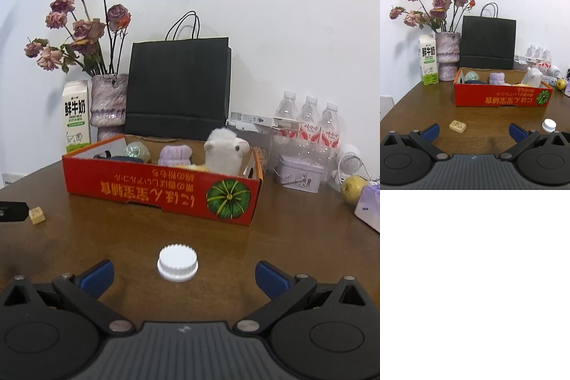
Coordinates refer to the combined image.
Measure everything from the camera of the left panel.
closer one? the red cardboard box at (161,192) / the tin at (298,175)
red cardboard box
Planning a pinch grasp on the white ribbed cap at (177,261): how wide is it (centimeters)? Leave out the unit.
4.0
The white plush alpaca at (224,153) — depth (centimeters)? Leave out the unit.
29.3
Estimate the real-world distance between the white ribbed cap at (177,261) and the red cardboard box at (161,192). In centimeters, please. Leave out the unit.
12.9
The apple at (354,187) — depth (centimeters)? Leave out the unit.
36.2
